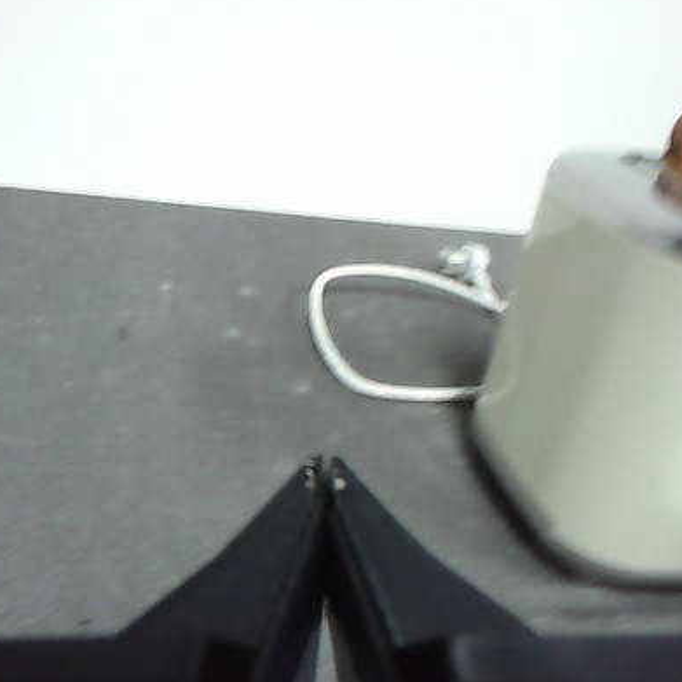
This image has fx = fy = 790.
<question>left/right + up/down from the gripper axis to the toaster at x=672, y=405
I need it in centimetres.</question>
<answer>right 14.8 centimeters, down 7.9 centimeters</answer>
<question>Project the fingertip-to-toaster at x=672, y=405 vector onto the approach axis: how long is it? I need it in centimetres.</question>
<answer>about 18.9 centimeters</answer>
